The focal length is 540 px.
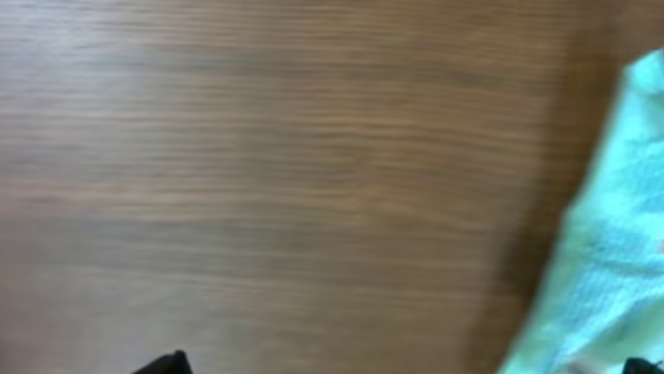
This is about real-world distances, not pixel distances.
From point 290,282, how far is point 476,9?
11.3cm

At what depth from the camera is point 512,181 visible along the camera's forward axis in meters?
0.175

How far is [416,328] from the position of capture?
0.195 metres

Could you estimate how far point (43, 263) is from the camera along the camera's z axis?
0.692ft

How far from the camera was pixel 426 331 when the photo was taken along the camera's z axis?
194 millimetres

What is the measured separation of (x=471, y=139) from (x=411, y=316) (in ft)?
0.224

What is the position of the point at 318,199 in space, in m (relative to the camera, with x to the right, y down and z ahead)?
(-0.004, 0.004, 0.187)

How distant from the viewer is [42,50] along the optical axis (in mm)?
189

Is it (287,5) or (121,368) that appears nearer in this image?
(287,5)

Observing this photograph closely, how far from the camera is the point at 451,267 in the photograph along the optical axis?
18.6 cm

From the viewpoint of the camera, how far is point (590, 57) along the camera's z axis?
0.161 m

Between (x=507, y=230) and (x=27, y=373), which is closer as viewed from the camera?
(x=507, y=230)

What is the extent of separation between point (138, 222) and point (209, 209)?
27mm

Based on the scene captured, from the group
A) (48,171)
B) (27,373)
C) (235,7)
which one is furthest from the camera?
(27,373)

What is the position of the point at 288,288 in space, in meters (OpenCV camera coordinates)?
(-0.015, 0.037, 0.198)

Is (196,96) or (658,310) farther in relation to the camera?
(196,96)

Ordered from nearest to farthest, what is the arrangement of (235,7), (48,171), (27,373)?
(235,7), (48,171), (27,373)

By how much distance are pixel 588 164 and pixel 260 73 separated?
112mm

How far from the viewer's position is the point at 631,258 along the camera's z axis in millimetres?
155

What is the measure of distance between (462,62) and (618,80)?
1.98 inches

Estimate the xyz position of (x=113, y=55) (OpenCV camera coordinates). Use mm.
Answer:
(-70, -43, 186)

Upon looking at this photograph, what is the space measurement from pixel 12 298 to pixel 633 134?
22.7 centimetres

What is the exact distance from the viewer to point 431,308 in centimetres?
19.2
